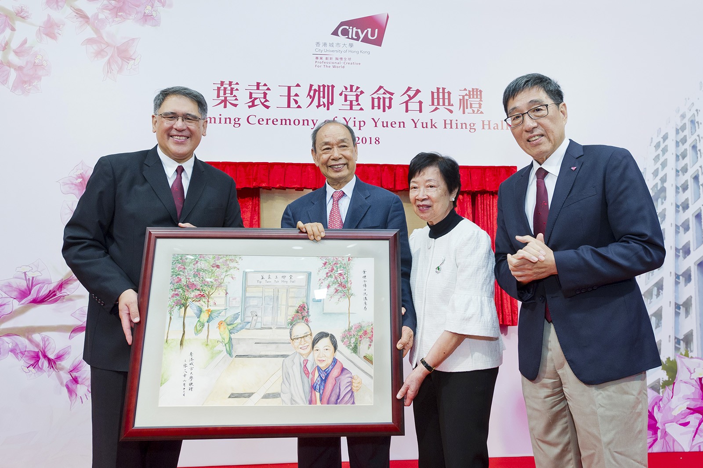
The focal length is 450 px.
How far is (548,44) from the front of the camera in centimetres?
335

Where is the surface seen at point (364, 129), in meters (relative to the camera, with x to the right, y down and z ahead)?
(0.09, -0.75, 3.19)

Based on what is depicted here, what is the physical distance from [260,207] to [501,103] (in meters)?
1.89

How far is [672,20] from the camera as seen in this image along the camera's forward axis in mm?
3414

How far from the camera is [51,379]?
296 cm

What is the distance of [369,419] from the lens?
4.61 feet

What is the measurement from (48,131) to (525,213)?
3119 millimetres

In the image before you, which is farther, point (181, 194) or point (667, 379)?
point (667, 379)

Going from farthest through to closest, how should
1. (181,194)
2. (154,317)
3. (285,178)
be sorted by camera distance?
(285,178) → (181,194) → (154,317)

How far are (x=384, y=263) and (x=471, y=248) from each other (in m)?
0.38

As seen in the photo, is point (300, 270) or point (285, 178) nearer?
point (300, 270)

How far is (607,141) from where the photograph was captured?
10.9 ft

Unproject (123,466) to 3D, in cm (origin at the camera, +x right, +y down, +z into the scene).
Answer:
(-79, 80, 154)

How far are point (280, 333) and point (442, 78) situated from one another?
249cm

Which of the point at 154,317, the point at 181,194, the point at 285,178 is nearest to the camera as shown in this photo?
the point at 154,317

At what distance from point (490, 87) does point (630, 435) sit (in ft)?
8.29

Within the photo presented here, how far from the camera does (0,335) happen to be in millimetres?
2953

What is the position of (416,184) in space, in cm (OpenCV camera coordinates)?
(26, -20, 181)

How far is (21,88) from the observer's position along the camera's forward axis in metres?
3.07

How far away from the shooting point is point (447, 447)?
161 cm

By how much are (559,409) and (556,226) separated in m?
0.66

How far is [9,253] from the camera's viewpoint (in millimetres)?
2982

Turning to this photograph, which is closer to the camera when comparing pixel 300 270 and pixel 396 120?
pixel 300 270
